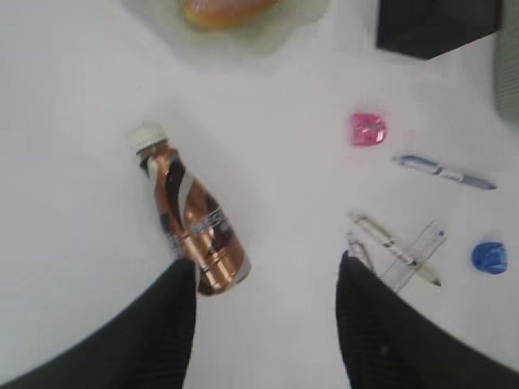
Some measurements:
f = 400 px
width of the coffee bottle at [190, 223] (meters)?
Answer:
Measured across, the coffee bottle at [190, 223] comes to 0.049 meters.
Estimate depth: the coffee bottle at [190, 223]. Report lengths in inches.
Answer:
The depth of the coffee bottle at [190, 223] is 13.4 inches.
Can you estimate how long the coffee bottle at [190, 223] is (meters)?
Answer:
Physically, the coffee bottle at [190, 223] is about 0.163 meters in length.
